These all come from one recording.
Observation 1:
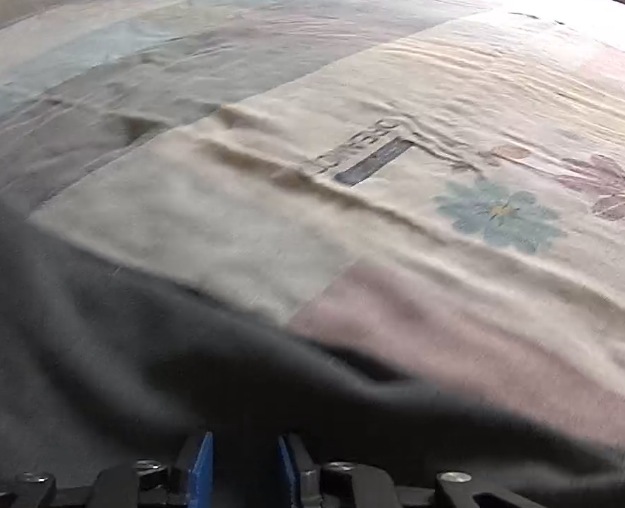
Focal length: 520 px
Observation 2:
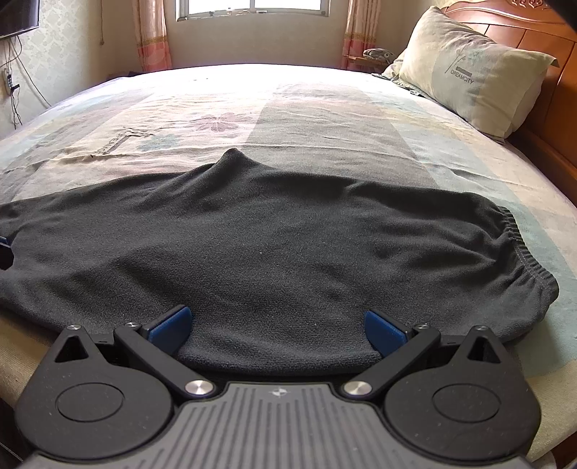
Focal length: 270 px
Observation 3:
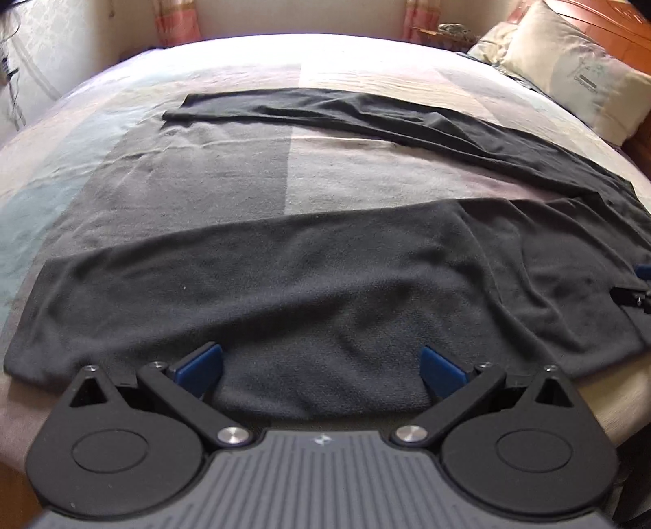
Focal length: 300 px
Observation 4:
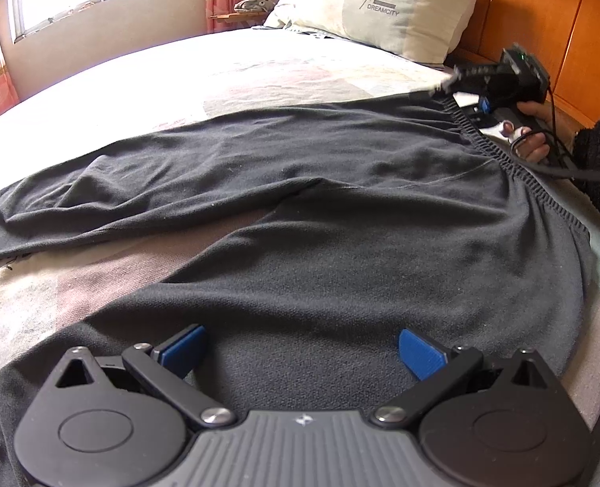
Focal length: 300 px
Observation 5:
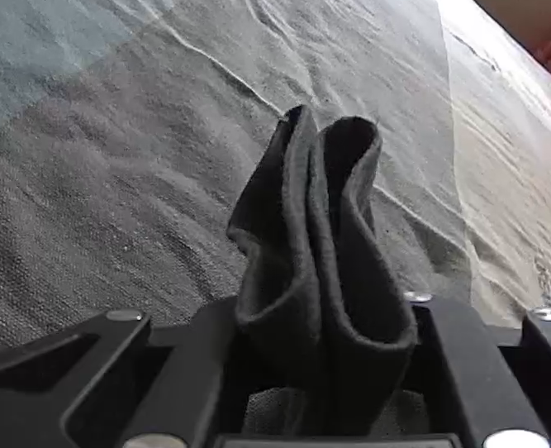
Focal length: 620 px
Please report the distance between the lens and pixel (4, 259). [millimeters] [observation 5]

180

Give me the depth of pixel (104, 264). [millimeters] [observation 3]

187

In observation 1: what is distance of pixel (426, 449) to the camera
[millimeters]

132

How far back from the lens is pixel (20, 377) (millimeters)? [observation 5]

79

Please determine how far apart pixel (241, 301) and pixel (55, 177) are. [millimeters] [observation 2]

353

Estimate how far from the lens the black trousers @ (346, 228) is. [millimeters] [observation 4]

196

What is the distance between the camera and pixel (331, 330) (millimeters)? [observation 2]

143

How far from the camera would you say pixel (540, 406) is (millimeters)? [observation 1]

173

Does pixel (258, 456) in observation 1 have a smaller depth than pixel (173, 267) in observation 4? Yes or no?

yes

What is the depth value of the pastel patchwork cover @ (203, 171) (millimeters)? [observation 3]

271

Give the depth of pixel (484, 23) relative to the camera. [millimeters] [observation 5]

1226

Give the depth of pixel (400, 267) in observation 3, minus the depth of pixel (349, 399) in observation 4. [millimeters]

95

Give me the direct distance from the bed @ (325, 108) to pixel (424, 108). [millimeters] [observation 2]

385

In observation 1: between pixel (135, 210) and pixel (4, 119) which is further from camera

pixel (4, 119)

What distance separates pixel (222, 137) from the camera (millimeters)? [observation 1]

337

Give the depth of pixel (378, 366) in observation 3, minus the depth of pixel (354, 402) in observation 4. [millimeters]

45

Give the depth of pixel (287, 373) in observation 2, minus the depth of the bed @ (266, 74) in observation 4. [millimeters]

-338

